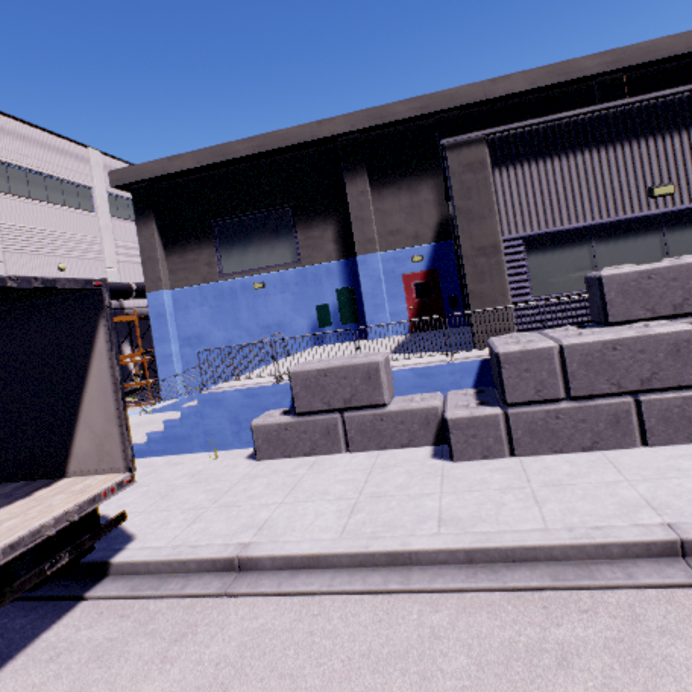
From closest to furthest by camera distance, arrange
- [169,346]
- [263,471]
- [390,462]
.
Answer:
1. [390,462]
2. [263,471]
3. [169,346]

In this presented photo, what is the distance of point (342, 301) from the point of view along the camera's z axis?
67.7ft

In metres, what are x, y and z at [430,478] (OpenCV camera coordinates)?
(1.33, 2.06, 7.93)

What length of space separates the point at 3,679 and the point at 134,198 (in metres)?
20.6

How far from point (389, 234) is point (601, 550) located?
15962 mm

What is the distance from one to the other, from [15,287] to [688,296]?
393 inches

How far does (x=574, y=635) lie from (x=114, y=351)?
20.3ft

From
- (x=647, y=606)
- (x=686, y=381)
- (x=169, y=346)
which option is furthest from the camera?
(x=169, y=346)

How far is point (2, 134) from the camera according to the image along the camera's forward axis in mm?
23125

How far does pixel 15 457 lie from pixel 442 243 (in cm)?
1599

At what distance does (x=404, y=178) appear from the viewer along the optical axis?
19.4 m

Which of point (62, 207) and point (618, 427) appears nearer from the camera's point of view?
point (618, 427)

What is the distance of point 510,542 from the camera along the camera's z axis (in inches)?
222

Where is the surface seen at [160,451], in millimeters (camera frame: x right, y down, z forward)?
(-4504, 2489, 12026)

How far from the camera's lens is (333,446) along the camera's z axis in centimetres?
999

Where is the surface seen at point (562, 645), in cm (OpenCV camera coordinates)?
(186, 255, 443)

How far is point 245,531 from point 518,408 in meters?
4.68

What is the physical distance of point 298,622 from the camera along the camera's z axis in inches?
209

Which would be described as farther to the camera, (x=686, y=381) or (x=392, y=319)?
(x=392, y=319)

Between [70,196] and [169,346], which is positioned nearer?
[169,346]

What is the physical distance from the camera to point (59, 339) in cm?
698

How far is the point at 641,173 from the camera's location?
10.6 m

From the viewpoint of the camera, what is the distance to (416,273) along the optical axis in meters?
19.9
